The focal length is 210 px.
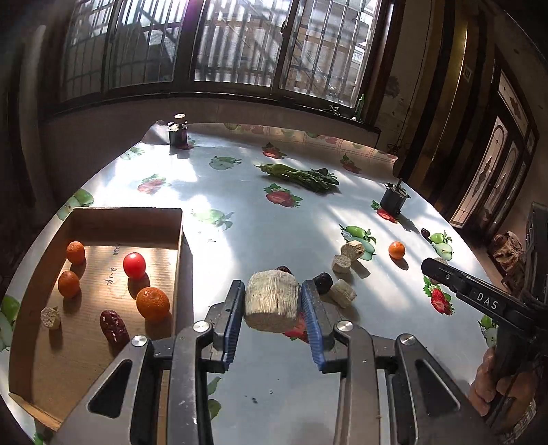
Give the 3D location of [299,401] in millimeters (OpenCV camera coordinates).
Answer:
(24, 166, 143)

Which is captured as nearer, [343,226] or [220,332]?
[220,332]

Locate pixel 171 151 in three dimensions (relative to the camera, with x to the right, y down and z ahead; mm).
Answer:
(-293, -206, 531)

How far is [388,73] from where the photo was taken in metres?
1.015

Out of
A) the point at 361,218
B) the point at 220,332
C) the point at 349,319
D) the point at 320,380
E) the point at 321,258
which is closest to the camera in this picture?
the point at 220,332

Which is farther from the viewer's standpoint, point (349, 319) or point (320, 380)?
point (349, 319)

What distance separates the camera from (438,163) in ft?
3.536

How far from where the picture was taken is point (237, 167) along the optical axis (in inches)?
19.82

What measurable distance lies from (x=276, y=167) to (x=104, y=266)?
39.8 cm

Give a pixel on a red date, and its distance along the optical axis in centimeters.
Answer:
(113, 325), 13.5 centimeters

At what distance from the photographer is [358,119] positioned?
1260 mm

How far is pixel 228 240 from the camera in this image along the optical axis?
0.298 m

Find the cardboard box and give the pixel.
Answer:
(102, 218)

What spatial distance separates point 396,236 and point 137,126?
1.493 metres

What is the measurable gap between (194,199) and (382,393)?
0.400m

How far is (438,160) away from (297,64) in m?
1.118

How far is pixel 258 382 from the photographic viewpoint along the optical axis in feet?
0.506

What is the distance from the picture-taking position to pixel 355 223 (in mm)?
402

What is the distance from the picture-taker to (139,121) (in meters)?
1.053

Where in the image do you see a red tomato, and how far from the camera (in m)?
(133,266), 0.197 m
